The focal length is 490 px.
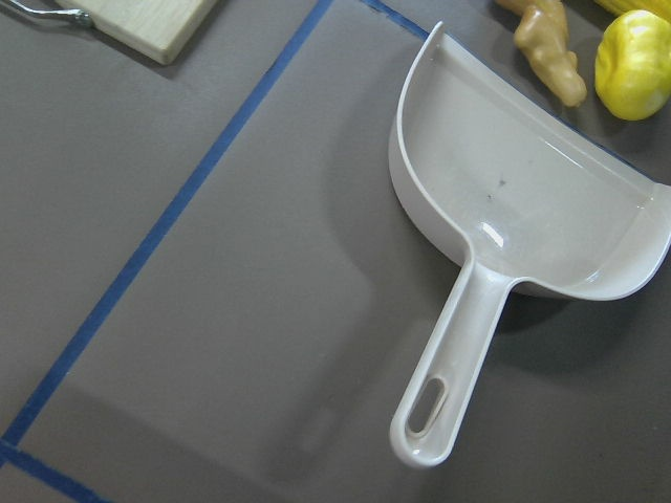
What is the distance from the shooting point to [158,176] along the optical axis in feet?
1.076

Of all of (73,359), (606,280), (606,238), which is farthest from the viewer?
(606,238)

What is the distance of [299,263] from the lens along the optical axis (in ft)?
1.094

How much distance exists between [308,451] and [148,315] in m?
0.133

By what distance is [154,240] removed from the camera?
1.046ft

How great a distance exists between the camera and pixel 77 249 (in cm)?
30.9

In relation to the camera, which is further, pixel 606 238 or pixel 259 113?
pixel 606 238

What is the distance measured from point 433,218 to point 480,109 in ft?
0.430

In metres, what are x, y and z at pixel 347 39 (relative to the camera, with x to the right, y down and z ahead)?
(0.009, -0.167, 0.378)

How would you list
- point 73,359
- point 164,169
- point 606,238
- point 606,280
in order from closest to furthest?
point 73,359 → point 164,169 → point 606,280 → point 606,238

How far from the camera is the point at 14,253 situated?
0.302 m

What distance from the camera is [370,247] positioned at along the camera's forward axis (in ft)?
1.132

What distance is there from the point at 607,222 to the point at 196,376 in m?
0.327

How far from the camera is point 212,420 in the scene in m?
0.302

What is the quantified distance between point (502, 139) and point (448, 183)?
6.2 cm

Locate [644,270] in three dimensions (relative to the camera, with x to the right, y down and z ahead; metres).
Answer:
(0.213, 0.011, 0.337)

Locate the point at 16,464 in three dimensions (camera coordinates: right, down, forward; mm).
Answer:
(-184, 121, 278)

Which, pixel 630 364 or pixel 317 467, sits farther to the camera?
pixel 630 364

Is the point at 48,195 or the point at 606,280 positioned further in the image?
the point at 606,280

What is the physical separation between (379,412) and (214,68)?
0.876ft

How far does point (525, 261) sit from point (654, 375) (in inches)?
5.10

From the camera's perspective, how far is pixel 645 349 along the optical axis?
367mm

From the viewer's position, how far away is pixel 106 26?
1.102 ft
